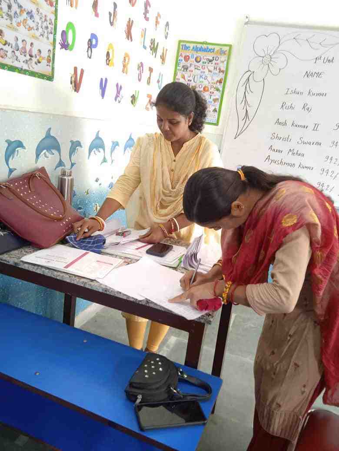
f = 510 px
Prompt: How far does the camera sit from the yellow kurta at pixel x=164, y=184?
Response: 2307 mm

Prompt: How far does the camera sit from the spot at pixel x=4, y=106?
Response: 1965 mm

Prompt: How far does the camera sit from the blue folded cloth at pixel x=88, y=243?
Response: 2040 mm

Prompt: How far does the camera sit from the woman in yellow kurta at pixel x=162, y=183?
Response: 2311 mm

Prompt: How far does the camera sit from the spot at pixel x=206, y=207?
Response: 1514 mm

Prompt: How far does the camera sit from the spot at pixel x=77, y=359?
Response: 1686 mm

